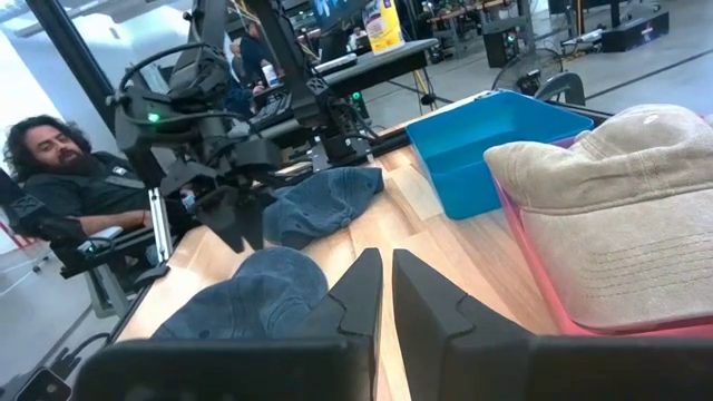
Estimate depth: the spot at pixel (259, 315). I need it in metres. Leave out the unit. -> 0.33
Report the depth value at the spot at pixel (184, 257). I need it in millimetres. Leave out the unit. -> 640
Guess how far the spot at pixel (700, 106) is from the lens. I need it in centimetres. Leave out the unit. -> 203
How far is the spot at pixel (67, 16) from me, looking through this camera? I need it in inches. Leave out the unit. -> 24
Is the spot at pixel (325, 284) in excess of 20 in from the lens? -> no
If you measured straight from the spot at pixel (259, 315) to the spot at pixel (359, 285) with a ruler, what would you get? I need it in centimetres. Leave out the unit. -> 28
